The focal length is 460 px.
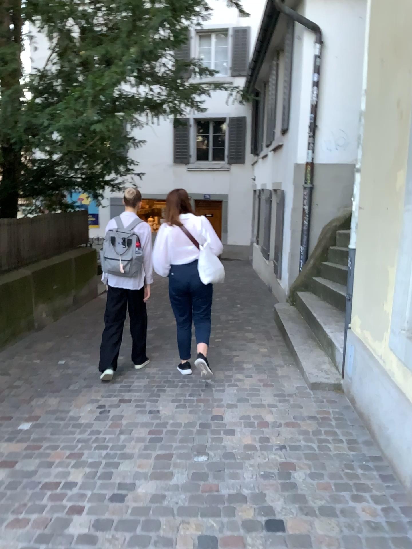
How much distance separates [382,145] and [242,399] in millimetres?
2083

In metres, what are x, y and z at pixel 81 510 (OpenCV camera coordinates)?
(-0.61, 1.20, 2.27)

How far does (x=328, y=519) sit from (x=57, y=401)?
7.52 ft

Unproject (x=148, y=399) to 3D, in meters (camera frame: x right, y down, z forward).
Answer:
(-0.45, 1.03, 3.60)

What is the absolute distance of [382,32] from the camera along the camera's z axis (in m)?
2.74

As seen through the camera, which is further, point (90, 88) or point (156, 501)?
point (90, 88)

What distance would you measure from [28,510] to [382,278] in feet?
8.05

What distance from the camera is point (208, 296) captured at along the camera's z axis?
13.3 feet

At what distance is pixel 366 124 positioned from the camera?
9.62ft

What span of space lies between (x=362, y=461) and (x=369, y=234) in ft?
4.65

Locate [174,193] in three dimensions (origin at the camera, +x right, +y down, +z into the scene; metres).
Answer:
(-0.27, -0.65, 3.94)

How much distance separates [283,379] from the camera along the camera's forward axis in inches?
154

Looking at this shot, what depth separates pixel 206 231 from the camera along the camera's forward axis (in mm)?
3889

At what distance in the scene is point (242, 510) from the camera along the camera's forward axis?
7.29ft

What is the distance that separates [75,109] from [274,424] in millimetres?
2944

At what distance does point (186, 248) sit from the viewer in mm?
3887

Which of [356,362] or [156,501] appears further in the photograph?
[356,362]

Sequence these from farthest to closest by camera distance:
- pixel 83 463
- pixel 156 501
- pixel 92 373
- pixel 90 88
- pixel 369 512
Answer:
pixel 92 373 → pixel 90 88 → pixel 83 463 → pixel 156 501 → pixel 369 512

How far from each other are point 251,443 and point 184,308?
1.47 meters

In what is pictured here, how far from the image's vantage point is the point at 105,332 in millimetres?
4125

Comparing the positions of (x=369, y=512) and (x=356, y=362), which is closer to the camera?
(x=369, y=512)

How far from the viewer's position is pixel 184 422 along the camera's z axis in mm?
3174

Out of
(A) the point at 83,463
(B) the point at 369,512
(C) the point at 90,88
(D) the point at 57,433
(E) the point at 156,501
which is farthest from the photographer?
(C) the point at 90,88
